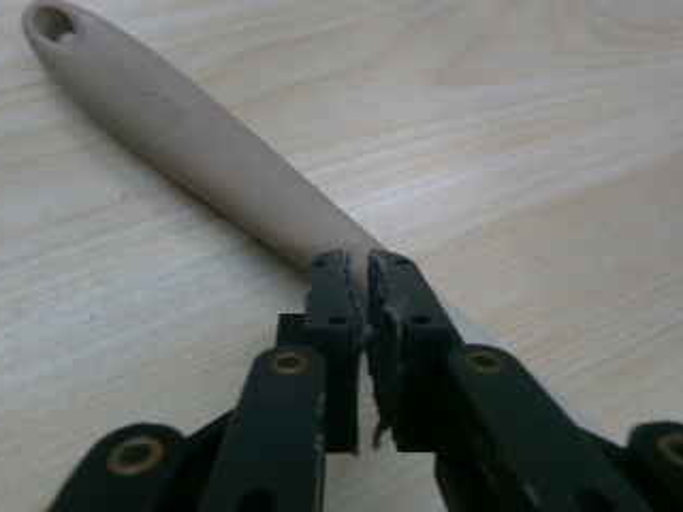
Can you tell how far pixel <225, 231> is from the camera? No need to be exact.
Looks like 13 centimeters.
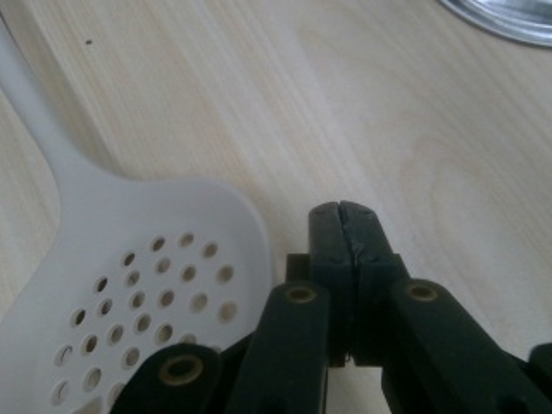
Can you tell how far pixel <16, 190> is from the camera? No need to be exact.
Looks like 18 centimeters.
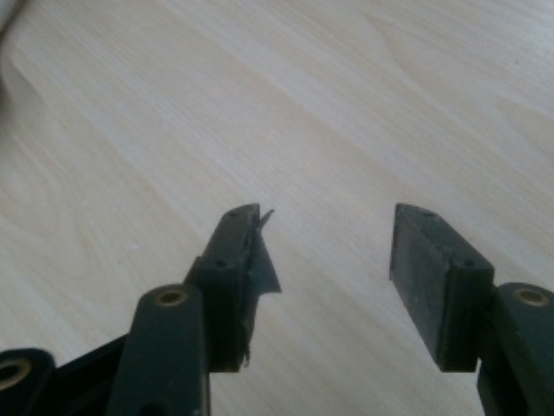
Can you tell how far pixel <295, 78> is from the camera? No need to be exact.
Looks like 21 centimeters.
